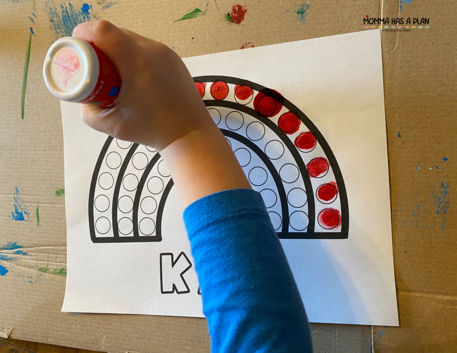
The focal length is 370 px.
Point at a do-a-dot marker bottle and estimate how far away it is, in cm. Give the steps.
Pixel: (80, 73)
Edges: (47, 52), (117, 96)
Size in the image = √((117 − 47)² + (96 − 52)²) = 83 px
True size ≈ 4.8 cm
Depth = focal length × true size / size in the image = 370 × 4.8 / 83 = 21.4 cm
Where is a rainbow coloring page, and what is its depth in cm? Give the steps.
Pixel: (280, 158)
Edges: (68, 247), (383, 140)
Size in the image = √((383 − 68)² + (247 − 140)²) = 333 px
True size ≈ 29.3 cm
Depth = focal length × true size / size in the image = 370 × 29.3 / 333 = 32.6 cm
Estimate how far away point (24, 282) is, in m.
0.377
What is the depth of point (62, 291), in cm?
36.5
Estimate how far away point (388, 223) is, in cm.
30.5
